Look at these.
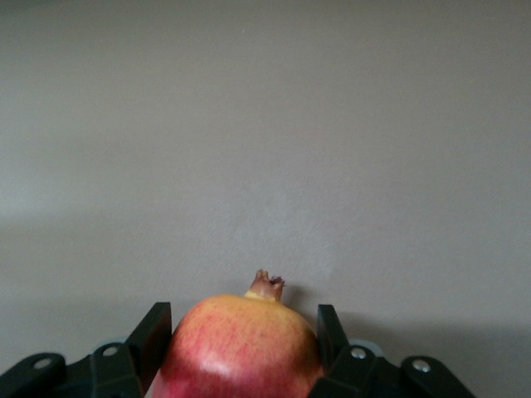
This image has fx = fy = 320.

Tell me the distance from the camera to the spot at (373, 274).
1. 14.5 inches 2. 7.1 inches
2
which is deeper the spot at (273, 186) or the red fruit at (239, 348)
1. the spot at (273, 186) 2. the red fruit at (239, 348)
1
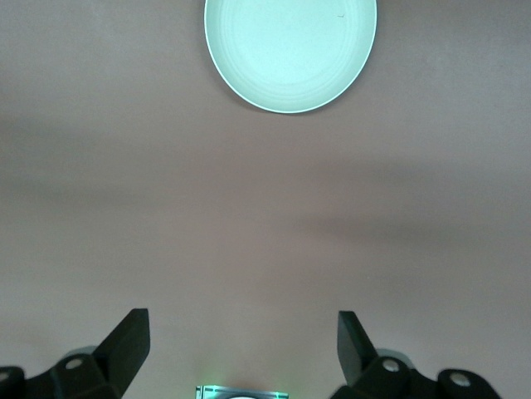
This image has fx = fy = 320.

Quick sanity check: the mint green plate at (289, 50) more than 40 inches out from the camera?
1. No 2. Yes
1
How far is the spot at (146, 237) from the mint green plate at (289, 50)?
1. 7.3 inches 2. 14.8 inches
2
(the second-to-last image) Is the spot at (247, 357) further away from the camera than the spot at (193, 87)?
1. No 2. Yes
1
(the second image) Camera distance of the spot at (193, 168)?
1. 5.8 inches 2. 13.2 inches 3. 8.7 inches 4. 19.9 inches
4
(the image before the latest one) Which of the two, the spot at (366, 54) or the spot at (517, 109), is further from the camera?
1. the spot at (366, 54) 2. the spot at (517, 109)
1
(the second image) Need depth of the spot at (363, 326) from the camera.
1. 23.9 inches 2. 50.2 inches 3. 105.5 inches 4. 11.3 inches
1
